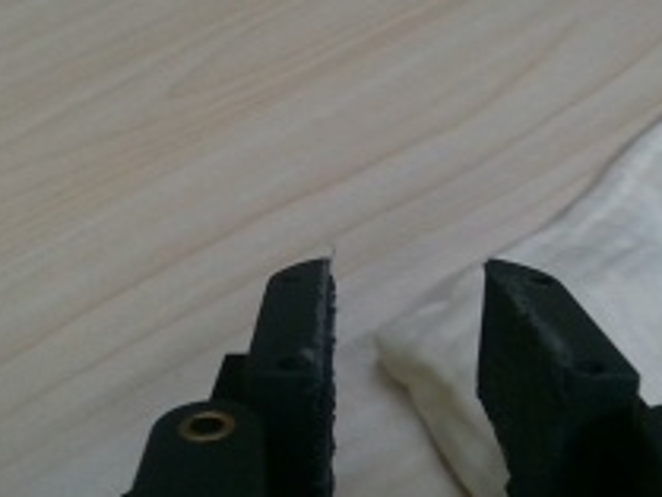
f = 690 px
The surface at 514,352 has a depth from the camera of 9 centimeters.
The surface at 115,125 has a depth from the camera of 19 centimeters.
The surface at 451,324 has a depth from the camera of 14 centimeters.
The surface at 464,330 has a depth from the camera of 14 centimeters.
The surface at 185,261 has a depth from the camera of 17 centimeters.
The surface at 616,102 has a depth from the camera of 19 centimeters.
